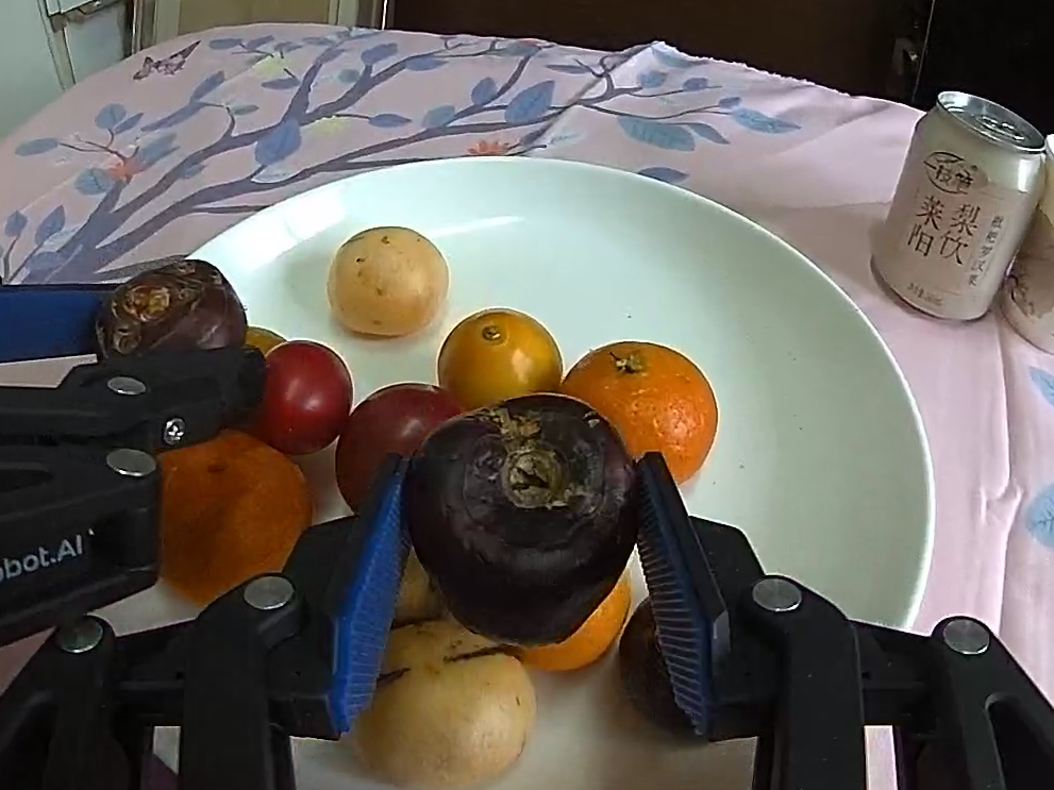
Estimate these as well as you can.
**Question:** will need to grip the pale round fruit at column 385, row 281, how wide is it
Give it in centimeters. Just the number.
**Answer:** 4.3

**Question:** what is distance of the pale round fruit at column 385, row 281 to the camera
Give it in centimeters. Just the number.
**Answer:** 21.6

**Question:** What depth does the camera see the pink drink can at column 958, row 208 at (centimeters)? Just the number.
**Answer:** 22.3

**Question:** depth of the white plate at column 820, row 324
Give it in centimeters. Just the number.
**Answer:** 21.1

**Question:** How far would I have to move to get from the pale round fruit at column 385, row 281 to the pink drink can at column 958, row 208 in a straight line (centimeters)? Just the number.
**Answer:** 22.5

